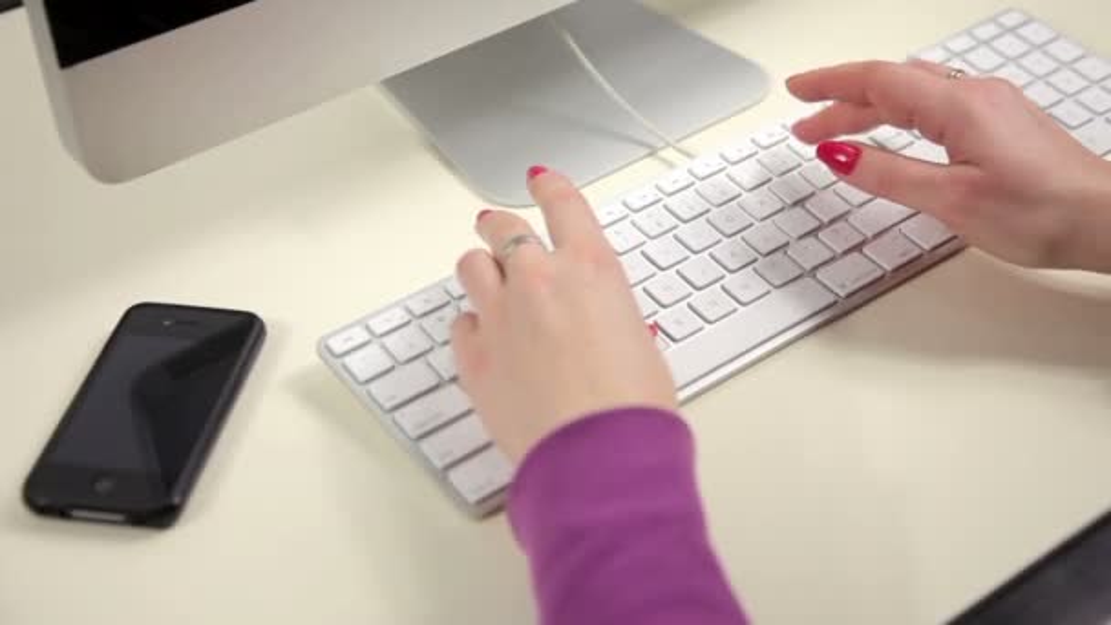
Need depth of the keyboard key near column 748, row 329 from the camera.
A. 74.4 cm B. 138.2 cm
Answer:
A
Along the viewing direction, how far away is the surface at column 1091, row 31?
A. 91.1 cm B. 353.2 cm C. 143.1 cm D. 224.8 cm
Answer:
A
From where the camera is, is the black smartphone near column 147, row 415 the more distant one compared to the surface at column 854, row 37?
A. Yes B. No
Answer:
B
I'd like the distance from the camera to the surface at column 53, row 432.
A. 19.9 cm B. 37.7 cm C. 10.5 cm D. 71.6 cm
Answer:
D
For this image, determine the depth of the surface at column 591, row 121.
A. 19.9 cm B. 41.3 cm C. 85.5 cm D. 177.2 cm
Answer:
C
